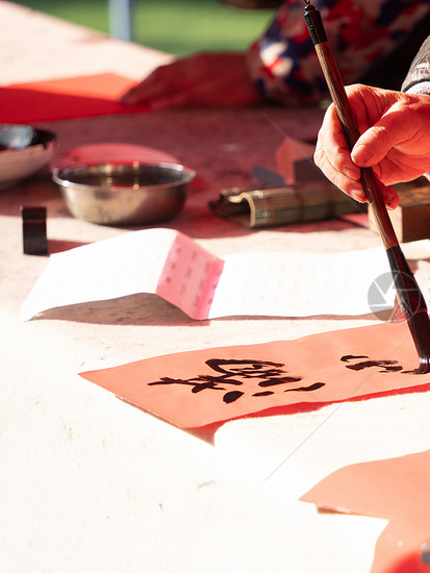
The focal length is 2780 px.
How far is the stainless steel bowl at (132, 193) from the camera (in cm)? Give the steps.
Opposite edges: (52, 180), (195, 175)
Physical span: about 13.8 cm
Apparent span = sqrt((195 - 52)^2 + (180 - 175)^2) = 143 px
Depth = focal length * physical span / apparent span = 2780 * 13.8 / 143 = 268.3 cm
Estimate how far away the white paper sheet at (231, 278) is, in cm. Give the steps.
Opposite edges: (39, 275), (389, 271)
Physical span: about 31.2 cm
Apparent span = sqrt((389 - 39)^2 + (275 - 271)^2) = 350 px
Depth = focal length * physical span / apparent span = 2780 * 31.2 / 350 = 247.8 cm
